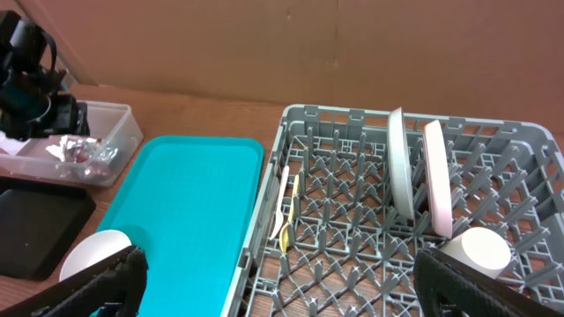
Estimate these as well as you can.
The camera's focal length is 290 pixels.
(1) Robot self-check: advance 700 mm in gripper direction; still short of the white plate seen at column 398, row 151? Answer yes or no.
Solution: no
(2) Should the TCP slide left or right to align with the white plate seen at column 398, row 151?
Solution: right
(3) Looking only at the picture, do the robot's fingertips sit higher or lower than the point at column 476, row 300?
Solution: higher
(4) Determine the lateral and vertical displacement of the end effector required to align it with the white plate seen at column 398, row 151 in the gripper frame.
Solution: right by 162 mm and down by 83 mm
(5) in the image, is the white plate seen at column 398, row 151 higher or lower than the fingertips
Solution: higher
